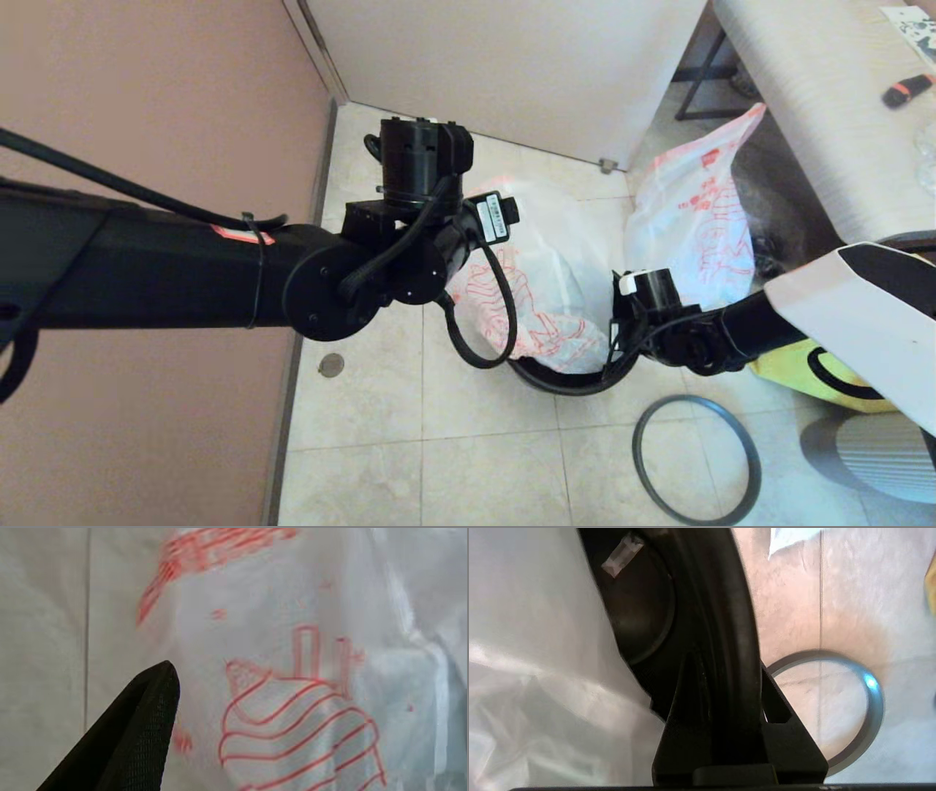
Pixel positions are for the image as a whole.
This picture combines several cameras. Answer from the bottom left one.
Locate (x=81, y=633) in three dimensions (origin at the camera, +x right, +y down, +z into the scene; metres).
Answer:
(-0.176, -0.029, 0.596)

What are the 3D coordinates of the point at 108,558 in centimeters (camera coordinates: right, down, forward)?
(-14.9, -12.2, 61.6)

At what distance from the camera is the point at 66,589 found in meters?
0.603

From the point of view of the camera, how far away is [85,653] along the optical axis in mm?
593

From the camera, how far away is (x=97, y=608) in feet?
1.980

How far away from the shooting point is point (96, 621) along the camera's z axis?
1.971 feet

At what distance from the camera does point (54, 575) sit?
1.983ft

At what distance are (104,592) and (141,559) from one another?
0.200 feet

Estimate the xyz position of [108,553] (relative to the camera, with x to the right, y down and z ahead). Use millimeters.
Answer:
(-149, -128, 617)

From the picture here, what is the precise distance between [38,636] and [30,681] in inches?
2.07

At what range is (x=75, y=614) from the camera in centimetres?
59.9

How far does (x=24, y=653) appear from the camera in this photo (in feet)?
1.927

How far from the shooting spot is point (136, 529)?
2.052 feet

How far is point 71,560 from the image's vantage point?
61.0 cm
